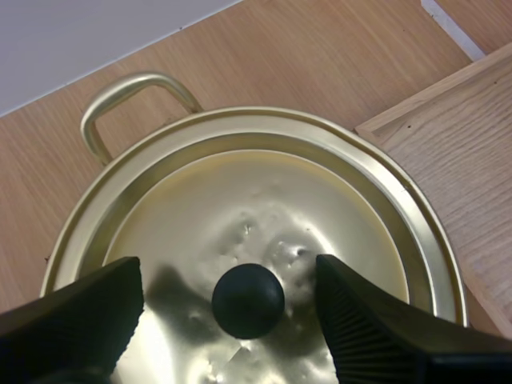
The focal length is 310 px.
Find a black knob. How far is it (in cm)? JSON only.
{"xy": [249, 300], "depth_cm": 10.9}
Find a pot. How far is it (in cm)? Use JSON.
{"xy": [416, 232], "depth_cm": 13.1}
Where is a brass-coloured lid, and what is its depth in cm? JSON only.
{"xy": [241, 201], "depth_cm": 13.9}
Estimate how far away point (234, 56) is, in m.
0.243
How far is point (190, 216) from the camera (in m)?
0.139
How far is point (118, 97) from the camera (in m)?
0.132
